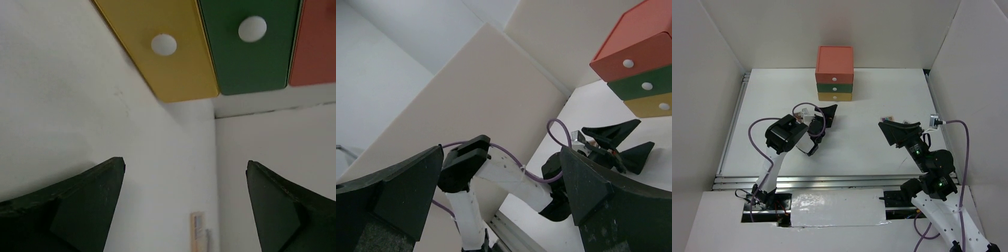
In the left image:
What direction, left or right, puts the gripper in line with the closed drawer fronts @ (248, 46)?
Right
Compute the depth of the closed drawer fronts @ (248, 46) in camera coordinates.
206 mm
